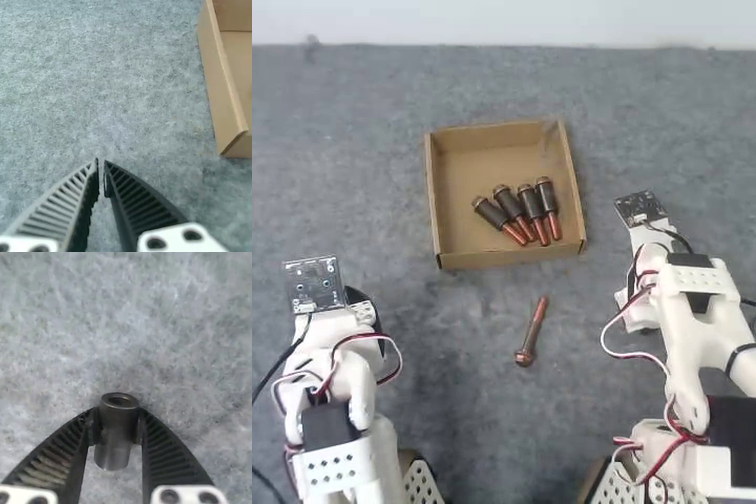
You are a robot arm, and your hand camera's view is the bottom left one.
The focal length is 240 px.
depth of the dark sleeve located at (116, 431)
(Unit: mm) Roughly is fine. Around 109 millimetres.
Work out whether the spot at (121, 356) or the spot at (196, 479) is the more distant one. My answer is the spot at (121, 356).
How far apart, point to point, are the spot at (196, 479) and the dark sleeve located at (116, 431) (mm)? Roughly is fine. approx 41 millimetres
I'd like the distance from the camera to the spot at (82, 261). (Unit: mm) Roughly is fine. I'd estimate 99 millimetres.
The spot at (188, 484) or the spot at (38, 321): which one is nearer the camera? The nearer one is the spot at (188, 484).
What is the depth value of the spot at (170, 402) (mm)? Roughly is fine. Maybe 121 millimetres.
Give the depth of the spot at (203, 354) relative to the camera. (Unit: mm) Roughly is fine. The depth is 113 millimetres.
